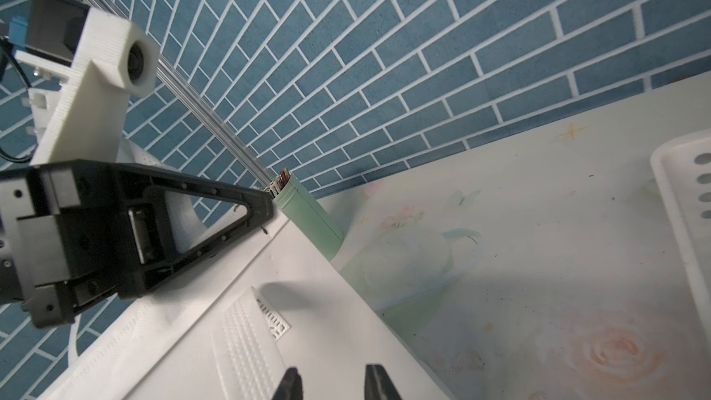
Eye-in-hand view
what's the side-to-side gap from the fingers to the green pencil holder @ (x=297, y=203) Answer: left 5.7 centimeters
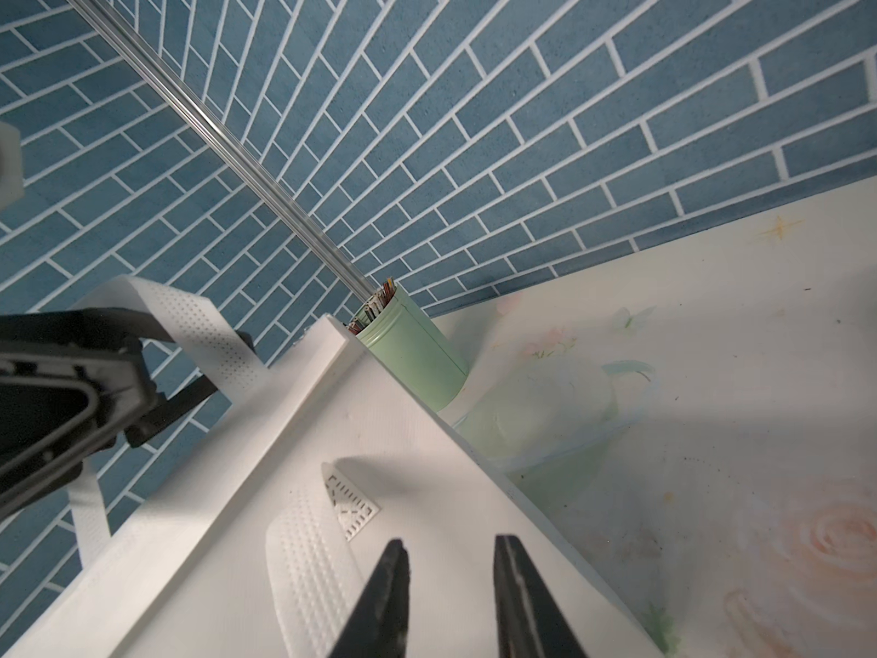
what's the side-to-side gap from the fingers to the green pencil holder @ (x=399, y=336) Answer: left 6.1 centimeters
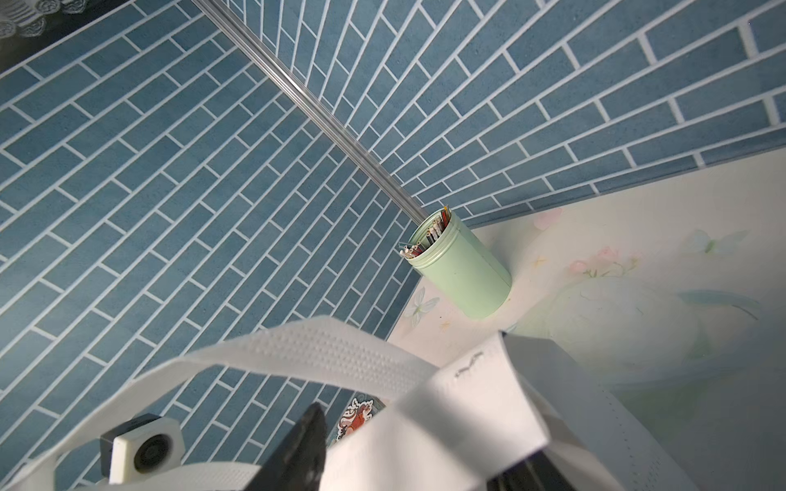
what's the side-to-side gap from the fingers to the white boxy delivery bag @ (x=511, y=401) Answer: right 3.1 centimeters
